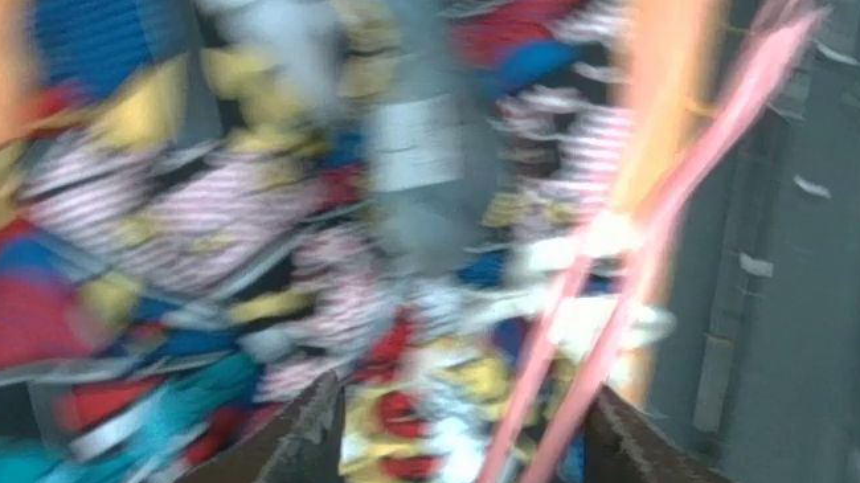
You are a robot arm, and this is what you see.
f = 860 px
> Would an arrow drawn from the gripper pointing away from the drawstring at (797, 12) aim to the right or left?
left
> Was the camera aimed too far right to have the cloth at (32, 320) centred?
yes
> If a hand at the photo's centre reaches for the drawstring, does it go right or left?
right
